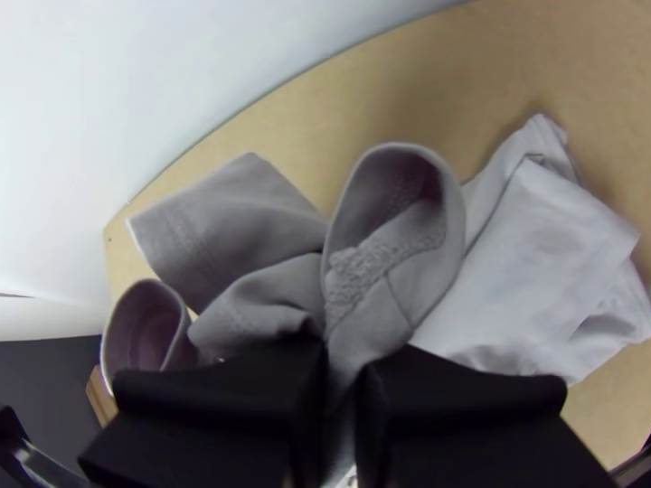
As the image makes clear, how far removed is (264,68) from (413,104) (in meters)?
0.167

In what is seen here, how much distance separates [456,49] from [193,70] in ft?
0.859

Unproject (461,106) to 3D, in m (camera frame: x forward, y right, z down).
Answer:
(0.239, 0.119, -0.123)

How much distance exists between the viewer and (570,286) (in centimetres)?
19.1

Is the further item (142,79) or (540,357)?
(142,79)

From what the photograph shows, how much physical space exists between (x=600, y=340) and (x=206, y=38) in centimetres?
44.0

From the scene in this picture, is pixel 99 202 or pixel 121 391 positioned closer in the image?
pixel 121 391

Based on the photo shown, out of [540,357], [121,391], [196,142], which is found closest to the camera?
[121,391]

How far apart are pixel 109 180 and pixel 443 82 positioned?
419 millimetres

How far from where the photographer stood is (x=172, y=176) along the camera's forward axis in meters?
0.364

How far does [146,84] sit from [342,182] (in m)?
0.225

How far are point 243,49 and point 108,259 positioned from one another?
1.240 ft

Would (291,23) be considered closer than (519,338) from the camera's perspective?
No

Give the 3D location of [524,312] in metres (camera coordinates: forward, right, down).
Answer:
(0.205, 0.155, 0.053)

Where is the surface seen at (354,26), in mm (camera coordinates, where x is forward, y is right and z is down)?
(280, 29, -238)

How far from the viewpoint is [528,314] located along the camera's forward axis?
0.667 feet

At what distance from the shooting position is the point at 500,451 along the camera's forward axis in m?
0.031

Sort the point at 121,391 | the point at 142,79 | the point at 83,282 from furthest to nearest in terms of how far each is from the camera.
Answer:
the point at 83,282 > the point at 142,79 > the point at 121,391

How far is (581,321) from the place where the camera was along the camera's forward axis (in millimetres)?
183

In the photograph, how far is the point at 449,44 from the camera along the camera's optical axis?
0.246m

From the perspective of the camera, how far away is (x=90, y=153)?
28.5 cm

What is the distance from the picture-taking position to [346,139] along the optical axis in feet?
0.909

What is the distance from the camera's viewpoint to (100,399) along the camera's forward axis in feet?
2.812
